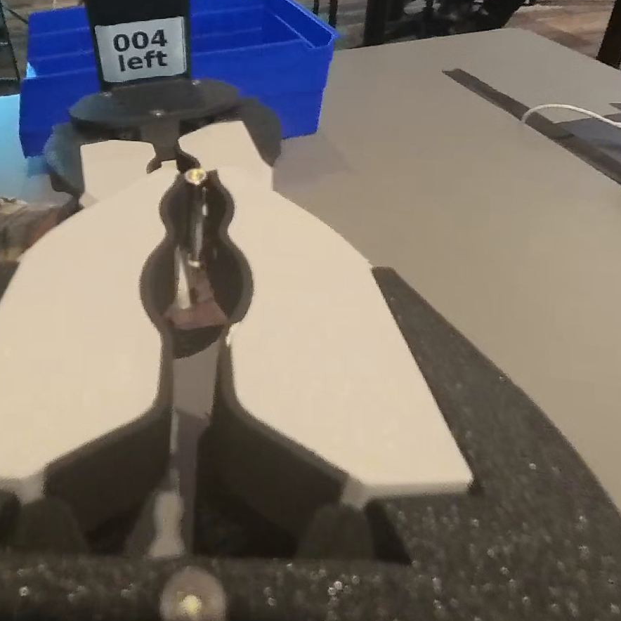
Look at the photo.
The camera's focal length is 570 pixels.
Input: Is it the case that the spot at pixel x=118, y=520 is closer to the camera than the spot at pixel x=402, y=135?
A. No
B. Yes
Output: B. Yes
Input: distance camera the spot at pixel x=518, y=420
A. 8.1cm
B. 14.9cm
Output: A. 8.1cm
Input: Guess how far the spot at pixel x=410, y=187 is from the lens.
A. 49.6cm
B. 85.4cm
C. 147.3cm
D. 254.0cm
Output: A. 49.6cm
Input: How much distance separates the camera from the spot at pixel x=39, y=157?
A. 145.0cm
B. 50.6cm
C. 29.9cm
D. 85.6cm
Output: B. 50.6cm
Input: the spot at pixel x=199, y=206 further than 6cm from cam
A. Yes
B. No
Output: A. Yes
Input: Find the distance between the spot at pixel x=48, y=343 and the camera.
A. 4.9cm
B. 7.6cm
Output: B. 7.6cm
